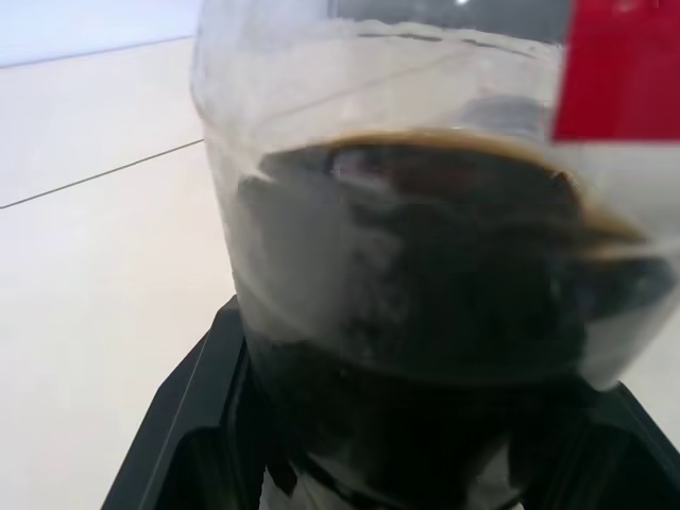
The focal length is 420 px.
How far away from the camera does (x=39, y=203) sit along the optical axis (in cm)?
22.5

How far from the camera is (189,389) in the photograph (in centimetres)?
6.4

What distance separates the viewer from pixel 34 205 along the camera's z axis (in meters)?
0.22

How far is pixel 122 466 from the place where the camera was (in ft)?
0.19

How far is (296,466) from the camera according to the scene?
67 millimetres

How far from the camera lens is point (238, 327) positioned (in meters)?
0.07

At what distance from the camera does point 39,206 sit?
0.22m

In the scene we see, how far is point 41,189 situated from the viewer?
237 millimetres

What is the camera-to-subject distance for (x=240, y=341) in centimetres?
6.9
